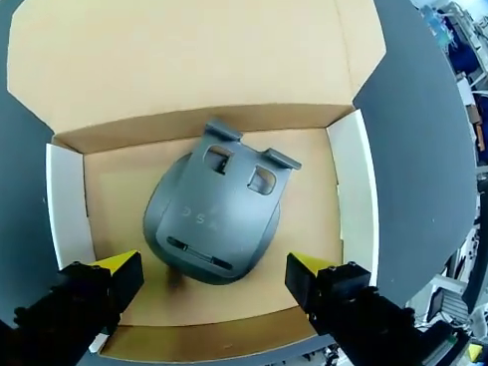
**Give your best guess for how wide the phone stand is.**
3.1 inches

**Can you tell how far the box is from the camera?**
3.5 inches

